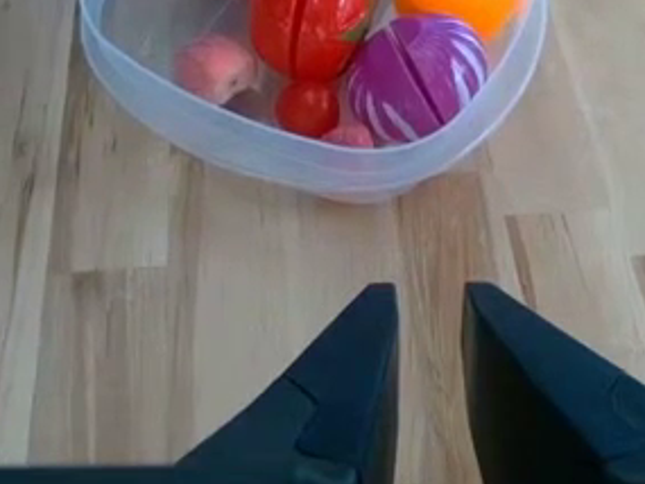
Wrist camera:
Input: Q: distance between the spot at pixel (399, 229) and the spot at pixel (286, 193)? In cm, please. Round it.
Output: 5 cm.
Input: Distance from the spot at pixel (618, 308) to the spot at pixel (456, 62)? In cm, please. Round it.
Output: 11 cm.
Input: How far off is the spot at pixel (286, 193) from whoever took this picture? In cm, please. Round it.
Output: 30 cm.
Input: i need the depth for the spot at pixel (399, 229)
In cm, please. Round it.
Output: 29 cm.
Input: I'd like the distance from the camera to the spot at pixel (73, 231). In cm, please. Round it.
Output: 29 cm.
